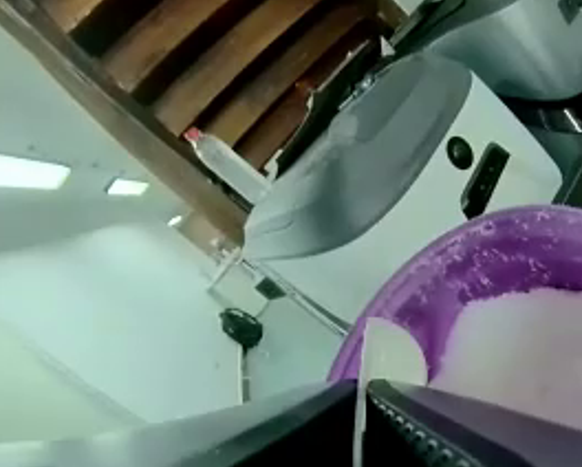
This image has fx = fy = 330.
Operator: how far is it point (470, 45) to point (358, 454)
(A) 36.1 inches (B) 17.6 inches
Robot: (A) 36.1 inches
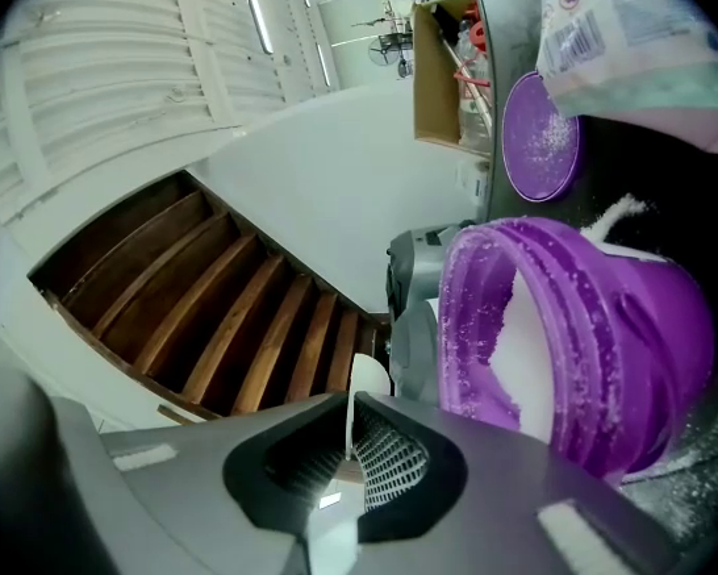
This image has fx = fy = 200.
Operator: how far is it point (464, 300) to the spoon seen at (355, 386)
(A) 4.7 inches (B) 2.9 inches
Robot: (A) 4.7 inches
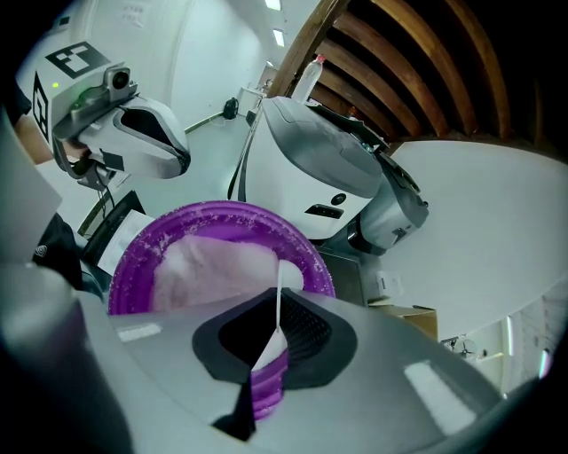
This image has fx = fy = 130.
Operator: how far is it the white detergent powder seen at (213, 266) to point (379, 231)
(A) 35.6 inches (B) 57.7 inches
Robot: (A) 35.6 inches
